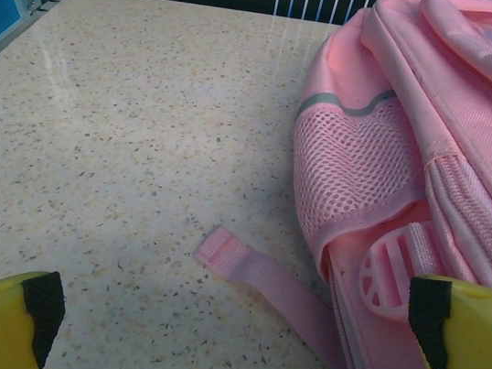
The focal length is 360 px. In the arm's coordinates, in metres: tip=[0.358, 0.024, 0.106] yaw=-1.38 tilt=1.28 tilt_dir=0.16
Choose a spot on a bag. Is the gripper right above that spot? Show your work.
Bag: pixel (448, 108)
Going straight down, the gripper lands: below the image
Error right in the image ≈ 0.089 m
Error up in the image ≈ 0.081 m
Image right, in the arm's axes = (cos(yaw), sin(yaw)) = (cos(-1.38), sin(-1.38)) = (0.190, -0.982)
Image up, in the arm's axes = (-sin(yaw), cos(yaw)) = (0.982, 0.190)
Move = error right × image right + error up × image up = 0.089 × (0.190, -0.982) + 0.081 × (0.982, 0.190) = (0.096, -0.072) m
Target = tip + move = (0.358, 0.024) + (0.096, -0.072) = (0.454, -0.048) m
Length of the move = √(0.096² + (-0.072)²) = 0.120 m
Lined up (within 0.02 m)? 0.120 ≥ 0.02, so no
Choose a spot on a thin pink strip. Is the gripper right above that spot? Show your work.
Thin pink strip: pixel (222, 252)
Going straight down, the gripper lands: below the image
Error right in the image ≈ 0.003 m
Error up in the image ≈ 0.071 m
Image right, in the arm's axes = (cos(yaw), sin(yaw)) = (cos(-1.38), sin(-1.38)) = (0.190, -0.982)
Image up, in the arm's axes = (-sin(yaw), cos(yaw)) = (0.982, 0.190)
Move = error right × image right + error up × image up = 0.003 × (0.190, -0.982) + 0.071 × (0.982, 0.190) = (0.070, 0.011) m
Target = tip + move = (0.358, 0.024) + (0.070, 0.011) = (0.428, 0.035) m
Length of the move = √(0.070² + 0.011²) = 0.071 m
Lined up (within 0.02 m)? 0.071 ≥ 0.02, so no
